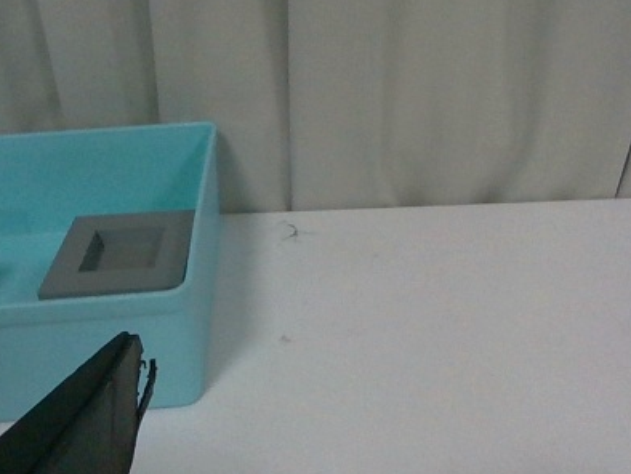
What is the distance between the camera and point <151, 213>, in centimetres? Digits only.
46.8

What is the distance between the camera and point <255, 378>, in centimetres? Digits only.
44.9

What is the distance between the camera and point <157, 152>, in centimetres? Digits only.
56.5

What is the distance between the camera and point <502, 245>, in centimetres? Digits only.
56.8

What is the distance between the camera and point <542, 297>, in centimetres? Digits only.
51.0

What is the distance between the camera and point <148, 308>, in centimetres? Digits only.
37.1

